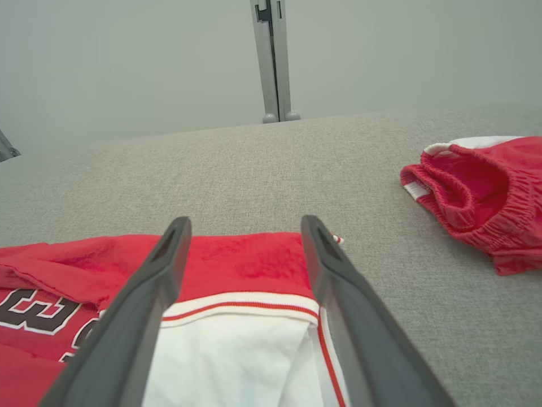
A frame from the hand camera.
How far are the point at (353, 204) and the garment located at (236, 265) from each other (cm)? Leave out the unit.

13.4

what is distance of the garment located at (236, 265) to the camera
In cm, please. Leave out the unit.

21.9

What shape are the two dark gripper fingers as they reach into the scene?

They are long and taper toward rounded tips.

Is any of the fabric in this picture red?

Yes, there is red fabric on both the left and right sides.

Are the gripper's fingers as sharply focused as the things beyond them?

No, the gripper's fingers look blurrier than the fabric beyond them.

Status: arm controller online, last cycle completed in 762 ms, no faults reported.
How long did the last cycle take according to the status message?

762 ms

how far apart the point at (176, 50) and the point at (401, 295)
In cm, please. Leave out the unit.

76.7

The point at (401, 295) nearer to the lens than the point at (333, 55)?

Yes

